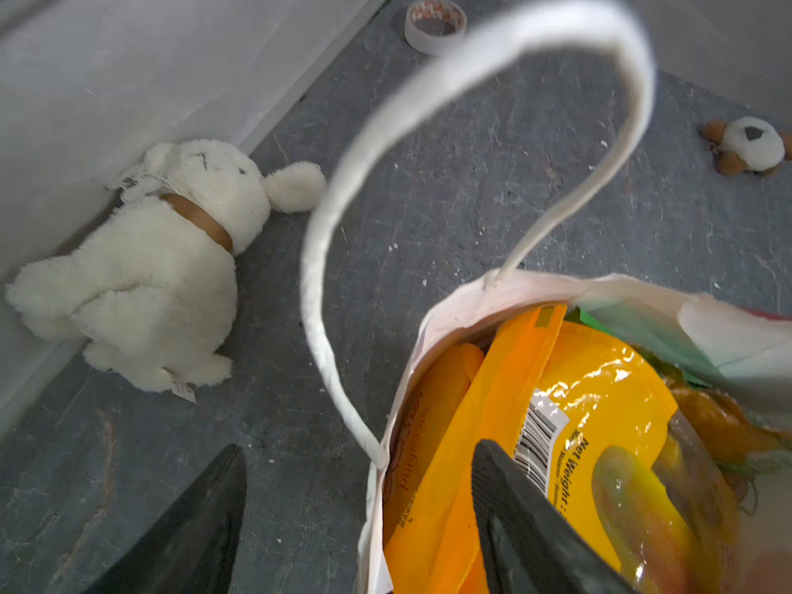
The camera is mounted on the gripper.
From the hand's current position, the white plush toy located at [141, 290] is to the left.
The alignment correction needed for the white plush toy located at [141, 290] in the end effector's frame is 166 mm to the left and 51 mm down.
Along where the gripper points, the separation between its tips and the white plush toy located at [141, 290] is 175 mm.
